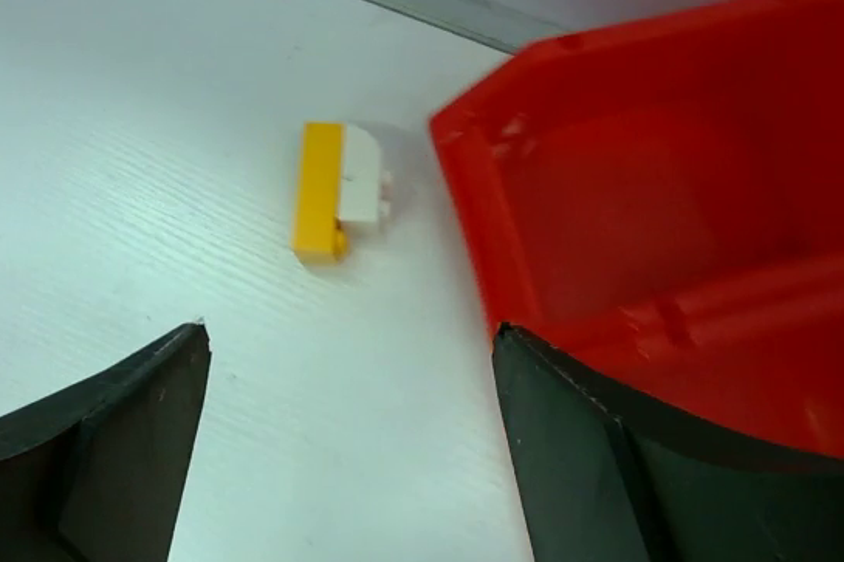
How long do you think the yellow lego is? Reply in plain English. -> I make the yellow lego about 67 millimetres.
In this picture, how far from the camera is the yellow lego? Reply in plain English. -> Estimated at 280 millimetres.
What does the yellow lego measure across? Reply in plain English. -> It measures about 20 millimetres.
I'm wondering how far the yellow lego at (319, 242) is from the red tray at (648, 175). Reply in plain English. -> About 171 millimetres.
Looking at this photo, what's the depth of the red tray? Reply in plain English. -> About 308 millimetres.
